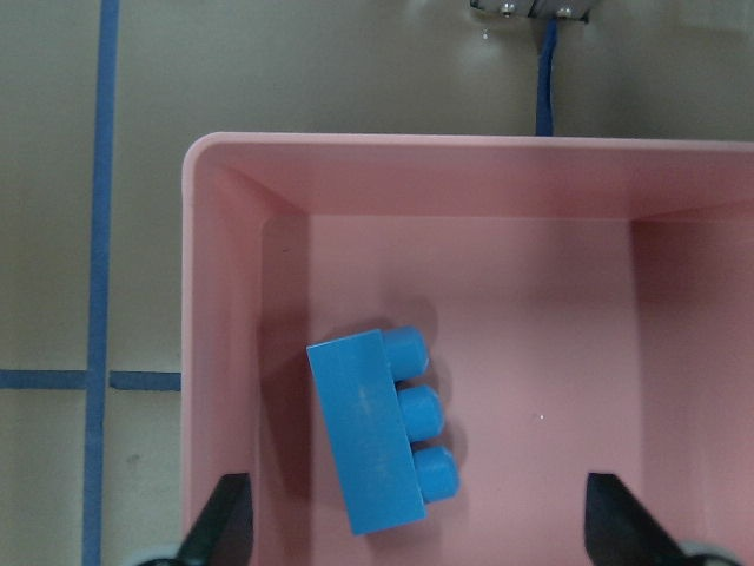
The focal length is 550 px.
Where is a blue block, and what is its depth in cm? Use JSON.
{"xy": [389, 480], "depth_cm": 27.3}
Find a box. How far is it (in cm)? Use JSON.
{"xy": [571, 276], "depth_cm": 30.5}
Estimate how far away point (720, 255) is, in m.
0.308
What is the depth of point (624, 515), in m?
0.118
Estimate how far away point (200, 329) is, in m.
0.207
